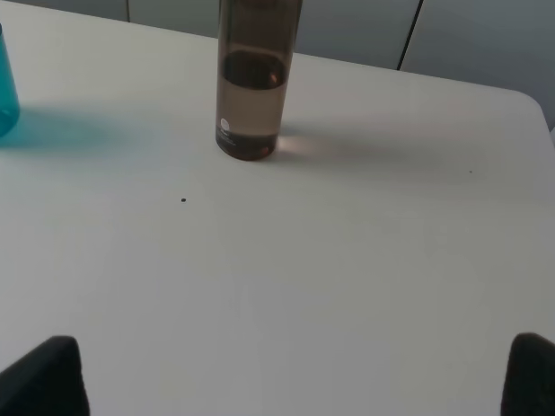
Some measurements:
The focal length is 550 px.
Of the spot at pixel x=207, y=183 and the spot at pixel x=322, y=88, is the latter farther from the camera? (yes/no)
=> Yes
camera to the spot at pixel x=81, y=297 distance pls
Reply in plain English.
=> In this image, the depth of the spot at pixel x=81, y=297 is roughly 404 millimetres.
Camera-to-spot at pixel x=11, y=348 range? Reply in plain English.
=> The distance from the camera to the spot at pixel x=11, y=348 is 373 millimetres.
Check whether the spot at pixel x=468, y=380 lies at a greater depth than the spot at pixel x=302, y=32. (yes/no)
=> No
